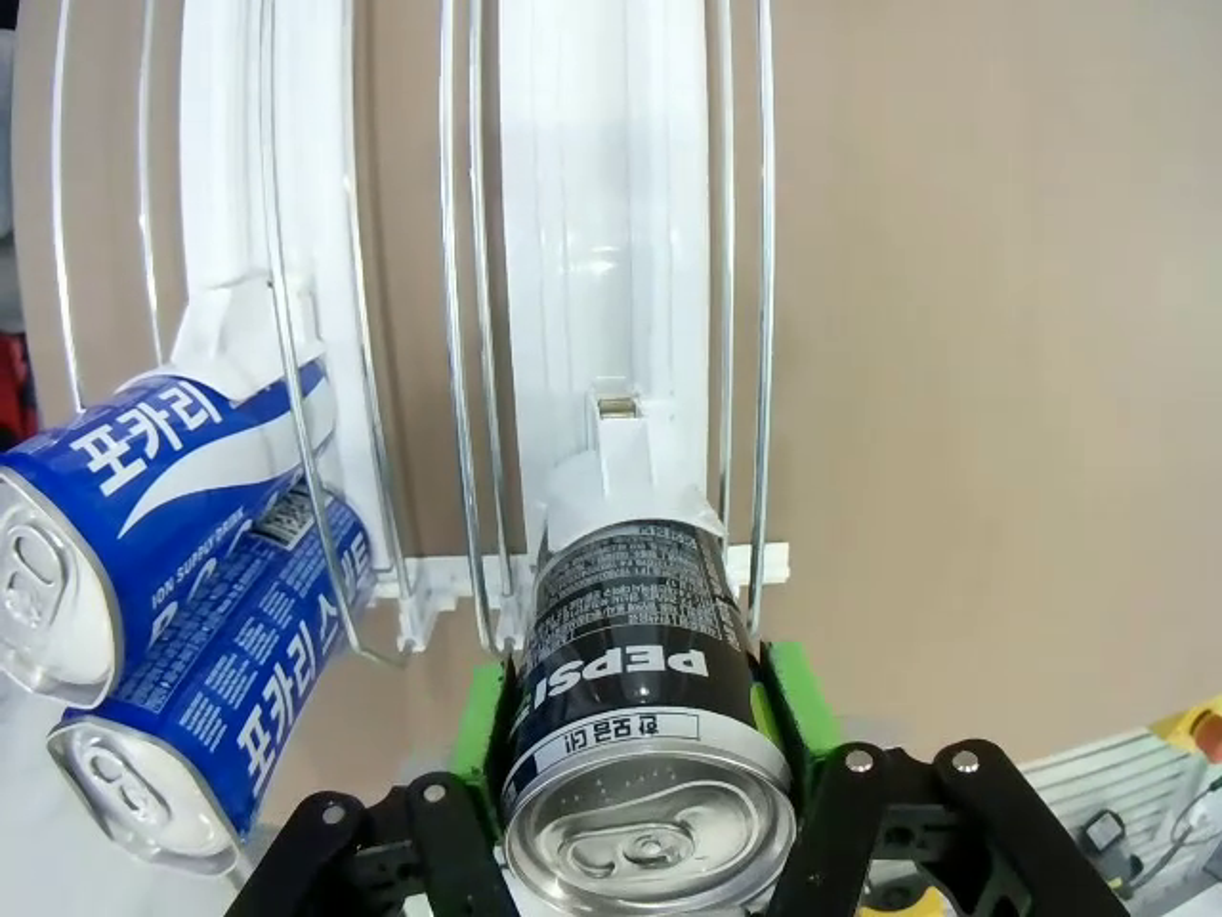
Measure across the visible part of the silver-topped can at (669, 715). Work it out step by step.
True size ≈ 4.4 cm
Edge pixels: (514, 723), (758, 712)
Size in the image = √((758 - 514)² + (723 - 712)²) = 244 px
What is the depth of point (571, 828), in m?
0.109
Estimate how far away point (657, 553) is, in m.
0.154
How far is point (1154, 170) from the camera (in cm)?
20.6
